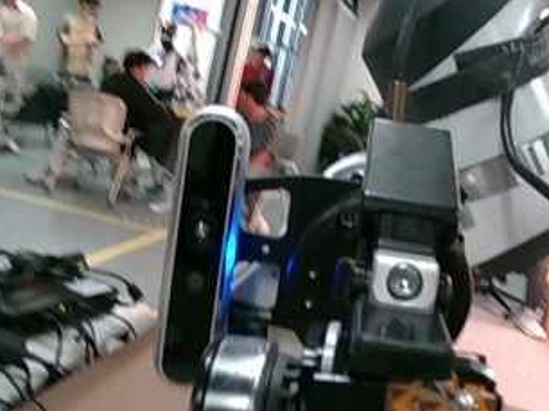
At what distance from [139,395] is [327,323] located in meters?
0.86

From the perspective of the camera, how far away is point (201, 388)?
0.809 feet

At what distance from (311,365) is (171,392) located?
927 millimetres

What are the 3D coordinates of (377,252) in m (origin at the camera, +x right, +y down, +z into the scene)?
(0.037, 0.017, 0.248)

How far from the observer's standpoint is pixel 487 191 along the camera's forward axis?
15.81 inches

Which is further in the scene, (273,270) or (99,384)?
(99,384)

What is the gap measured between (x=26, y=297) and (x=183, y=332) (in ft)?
3.33

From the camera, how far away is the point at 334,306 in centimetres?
29.6

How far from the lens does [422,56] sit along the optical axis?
1.342ft

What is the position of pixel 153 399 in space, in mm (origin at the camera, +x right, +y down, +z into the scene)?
(-179, 292, 1085)

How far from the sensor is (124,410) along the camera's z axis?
1.04 meters

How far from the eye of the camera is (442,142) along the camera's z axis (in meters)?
0.29

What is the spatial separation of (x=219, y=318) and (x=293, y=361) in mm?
56

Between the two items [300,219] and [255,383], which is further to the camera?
[300,219]

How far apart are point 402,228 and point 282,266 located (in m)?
0.07

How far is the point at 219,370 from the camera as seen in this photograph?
0.814 feet

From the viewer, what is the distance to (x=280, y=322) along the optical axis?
0.31 meters

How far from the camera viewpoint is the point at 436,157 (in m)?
0.28

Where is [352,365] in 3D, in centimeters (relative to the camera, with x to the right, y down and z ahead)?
(2.6, 5.2, 22.6)

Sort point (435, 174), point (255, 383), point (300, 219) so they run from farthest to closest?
point (300, 219) → point (435, 174) → point (255, 383)

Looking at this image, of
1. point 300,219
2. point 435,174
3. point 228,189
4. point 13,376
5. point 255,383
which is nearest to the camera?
point 255,383

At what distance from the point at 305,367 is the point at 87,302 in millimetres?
1153

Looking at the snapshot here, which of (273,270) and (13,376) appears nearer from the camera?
(273,270)
